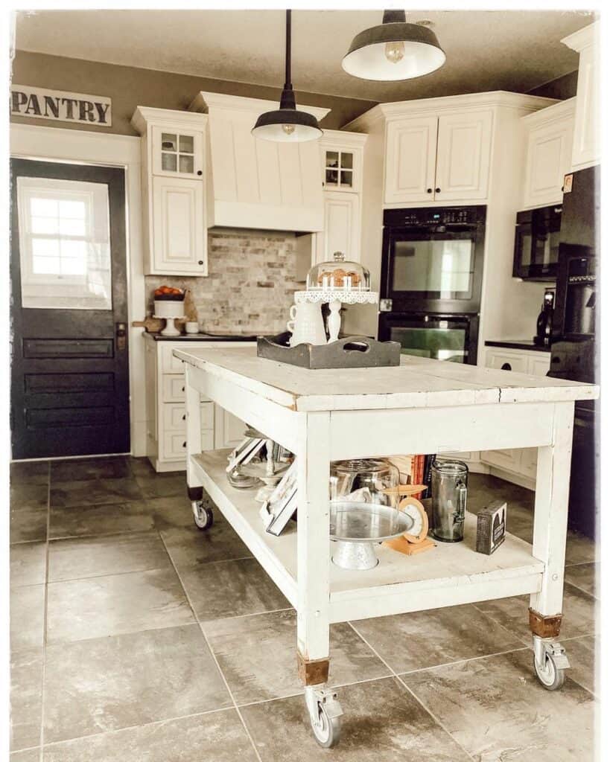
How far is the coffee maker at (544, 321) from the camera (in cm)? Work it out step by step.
Opposite edges: (550, 289), (541, 347)
Real size ≈ 39.7 cm
Apparent size = √((550 - 541)² + (347 - 289)²) = 59 px
Focal length ≈ 600 px
Distance = focal length · real size / apparent size = 600 · 39.7 / 59 = 403.7 cm
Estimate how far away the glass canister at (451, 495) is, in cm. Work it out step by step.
Opposite edges: (449, 459), (448, 542)
Real size ≈ 26.8 cm
Apparent size = √((449 - 448)² + (542 - 459)²) = 83 px
Distance = focal length · real size / apparent size = 600 · 26.8 / 83 = 193.7 cm
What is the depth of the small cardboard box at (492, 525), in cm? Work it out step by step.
Opposite edges: (492, 503), (489, 555)
Real size ≈ 15.5 cm
Apparent size = √((492 - 489)² + (555 - 503)²) = 52 px
Distance = focal length · real size / apparent size = 600 · 15.5 / 52 = 178.8 cm
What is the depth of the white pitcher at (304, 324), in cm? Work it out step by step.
Opposite edges: (306, 301), (306, 344)
Real size ≈ 16.6 cm
Apparent size = 344 - 301 = 43 px
Distance = focal length · real size / apparent size = 600 · 16.6 / 43 = 231.6 cm
